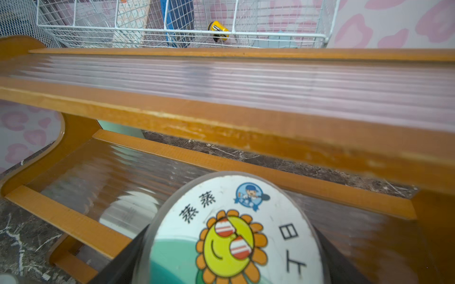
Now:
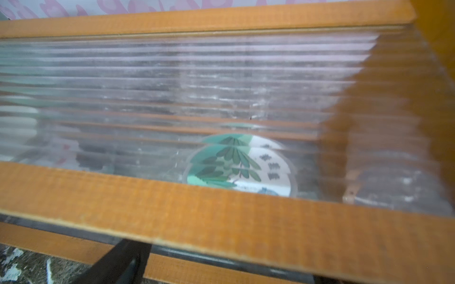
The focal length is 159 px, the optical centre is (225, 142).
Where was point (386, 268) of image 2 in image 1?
out of view
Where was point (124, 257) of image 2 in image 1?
on the gripper
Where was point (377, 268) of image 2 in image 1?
out of view
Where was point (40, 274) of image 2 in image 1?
out of view
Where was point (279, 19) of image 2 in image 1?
[326, 191]
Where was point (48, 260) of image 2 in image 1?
out of view
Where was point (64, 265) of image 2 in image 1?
out of view
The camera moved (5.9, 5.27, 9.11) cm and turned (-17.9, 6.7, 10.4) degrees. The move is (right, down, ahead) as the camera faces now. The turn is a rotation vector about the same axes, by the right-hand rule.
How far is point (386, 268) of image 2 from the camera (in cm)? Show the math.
Same point in image 1: out of view, so can't triangulate
Depth: about 4.5 cm
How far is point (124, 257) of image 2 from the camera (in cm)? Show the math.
Same point in image 1: it moves with the camera, so can't triangulate
Depth: about 7.5 cm
